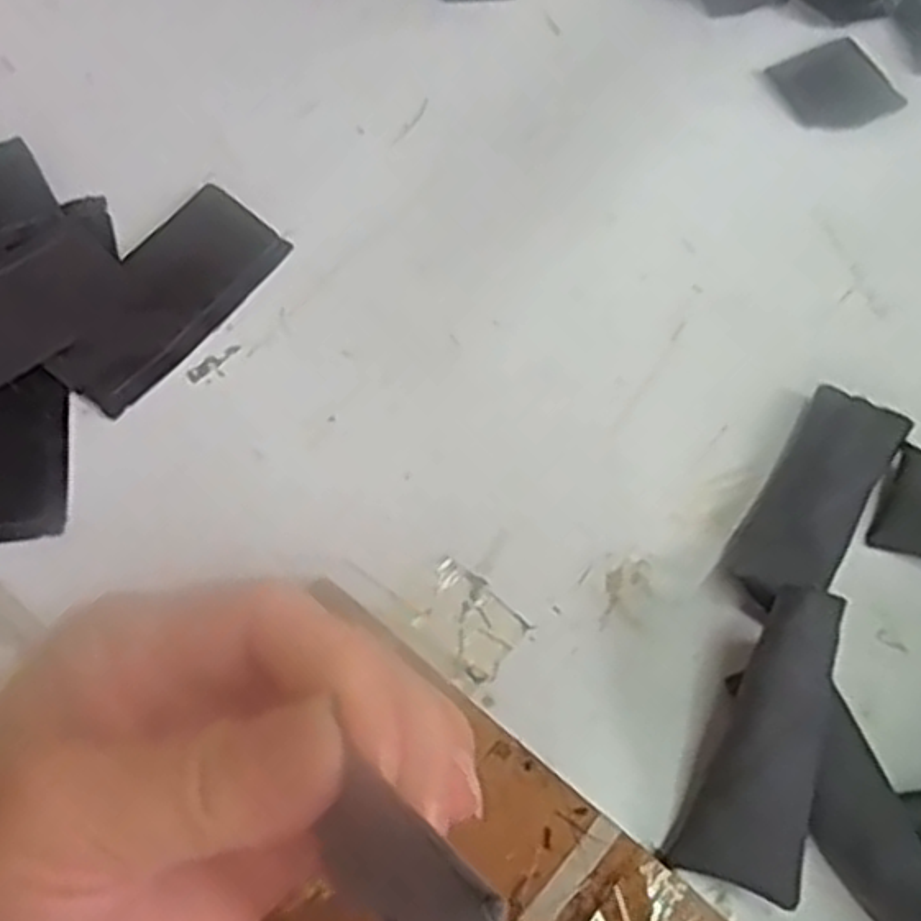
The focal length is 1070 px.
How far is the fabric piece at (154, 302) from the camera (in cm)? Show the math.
Edges: (71, 391), (251, 212)
Real size ≈ 11.0 cm
Size in the image = √((251 − 71)² + (391 − 212)²) = 254 px
Distance from the camera = focal length × real size / size in the image = 1070 × 11.0 / 254 = 46.3 cm
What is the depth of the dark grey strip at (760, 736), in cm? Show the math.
Edges: (835, 596), (728, 883)
Real size ≈ 10.6 cm
Size in the image = √((835 − 728)² + (883 − 596)²) = 306 px
Distance from the camera = focal length × real size / size in the image = 1070 × 10.6 / 306 = 37.1 cm
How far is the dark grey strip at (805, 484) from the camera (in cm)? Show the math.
Edges: (866, 400), (759, 606)
Real size ≈ 9.3 cm
Size in the image = √((866 − 759)² + (606 − 400)²) = 232 px
Distance from the camera = focal length × real size / size in the image = 1070 × 9.3 / 232 = 42.9 cm
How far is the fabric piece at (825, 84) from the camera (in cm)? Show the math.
Edges: (762, 72), (904, 106)
Real size ≈ 7.2 cm
Size in the image = √((904 − 762)² + (106 − 72)²) = 146 px
Distance from the camera = focal length × real size / size in the image = 1070 × 7.2 / 146 = 52.8 cm
